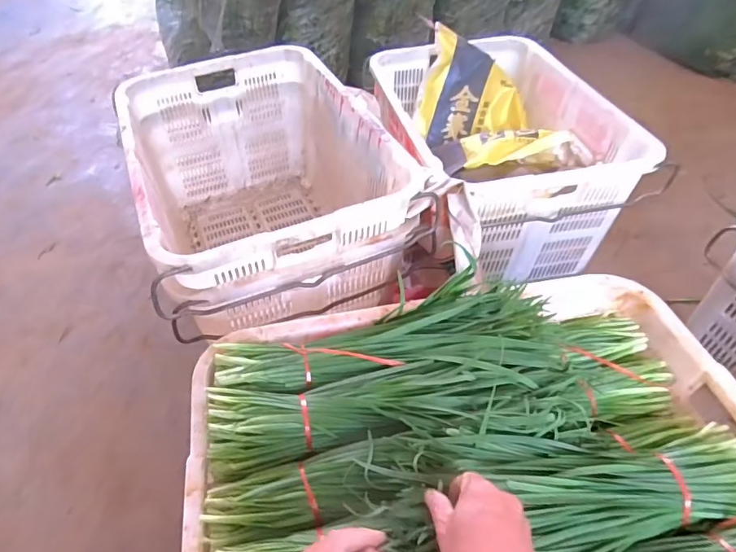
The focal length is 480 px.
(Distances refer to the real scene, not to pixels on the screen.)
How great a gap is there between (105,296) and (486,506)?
3.376 ft

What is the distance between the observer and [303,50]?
1.096 meters

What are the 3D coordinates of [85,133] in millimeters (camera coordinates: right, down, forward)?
(-1000, -506, 1589)

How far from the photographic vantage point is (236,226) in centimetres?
119.6

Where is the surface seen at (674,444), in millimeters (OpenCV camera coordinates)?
(369, 205, 622)

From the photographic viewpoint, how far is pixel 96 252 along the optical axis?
1213 mm

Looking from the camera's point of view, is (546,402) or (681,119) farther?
(681,119)

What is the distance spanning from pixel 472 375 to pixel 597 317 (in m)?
0.274

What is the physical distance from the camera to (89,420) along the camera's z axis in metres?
0.893

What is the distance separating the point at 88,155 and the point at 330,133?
0.921 metres

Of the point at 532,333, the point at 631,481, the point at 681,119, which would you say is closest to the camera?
the point at 631,481

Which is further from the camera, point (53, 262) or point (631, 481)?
point (53, 262)

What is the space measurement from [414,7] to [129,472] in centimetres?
158.8

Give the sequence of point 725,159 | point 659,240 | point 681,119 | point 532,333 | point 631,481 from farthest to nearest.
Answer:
point 681,119 → point 725,159 → point 659,240 → point 532,333 → point 631,481

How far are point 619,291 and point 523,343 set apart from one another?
0.682 ft

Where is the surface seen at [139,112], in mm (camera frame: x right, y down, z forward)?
(-527, -376, 1046)

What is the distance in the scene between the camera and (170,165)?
117.0 cm

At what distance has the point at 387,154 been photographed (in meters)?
0.868

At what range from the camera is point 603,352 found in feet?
2.351

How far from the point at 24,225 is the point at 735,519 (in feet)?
5.037

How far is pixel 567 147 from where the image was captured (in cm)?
111.2

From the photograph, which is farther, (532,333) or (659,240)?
(659,240)

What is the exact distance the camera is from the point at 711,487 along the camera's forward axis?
54.9 cm
